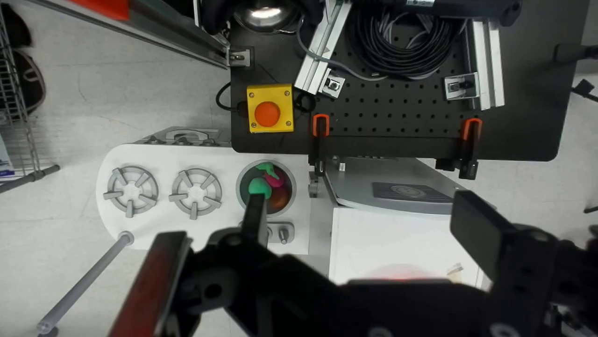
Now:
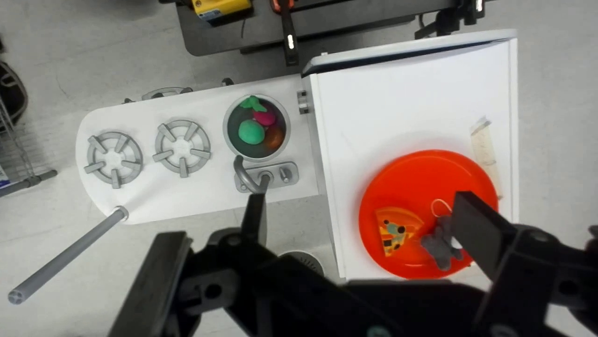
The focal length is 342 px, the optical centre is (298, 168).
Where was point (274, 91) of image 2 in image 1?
[288, 161]
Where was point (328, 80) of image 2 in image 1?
[346, 215]
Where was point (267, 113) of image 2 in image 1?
[278, 179]
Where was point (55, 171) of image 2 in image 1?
[58, 166]
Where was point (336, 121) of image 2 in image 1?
[346, 246]
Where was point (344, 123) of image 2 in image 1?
[351, 248]
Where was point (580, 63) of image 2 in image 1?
[551, 166]
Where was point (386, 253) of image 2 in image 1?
out of view
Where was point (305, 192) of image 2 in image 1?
[297, 250]
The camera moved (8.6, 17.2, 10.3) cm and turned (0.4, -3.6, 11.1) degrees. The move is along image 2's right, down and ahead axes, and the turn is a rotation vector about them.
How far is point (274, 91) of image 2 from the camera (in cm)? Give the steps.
Match in image 1: (288, 161)
Lens distortion: small
Without the rotation = (288, 161) rotated by (-0.4, 3.6, -11.1) degrees = (308, 163)
Shift in y = 163 − 91 = 72 px
Pixels from centre = 163 − 168 = -5 px
Depth = (focal length × move down − pixels from centre × move ahead) ÷ shift = (342 × 17.2 − (-5) × 10.3) ÷ 72 = (5882.4 − (-51.5)) ÷ 72 = 5933.9 ÷ 72 = 82.4 cm
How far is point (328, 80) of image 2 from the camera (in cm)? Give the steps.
Match in image 1: (346, 215)
Lens distortion: small
Without the rotation = (346, 215) rotated by (-0.4, 3.6, -11.1) degrees = (377, 206)
Shift in y = 206 − 80 = 126 px
Pixels from centre = 206 − 168 = 38 px
Depth = (focal length × move down − pixels from centre × move ahead) ÷ shift = (342 × 17.2 − 38 × 10.3) ÷ 126 = (5882.4 − 391.4) ÷ 126 = 5491 ÷ 126 = 43.6 cm
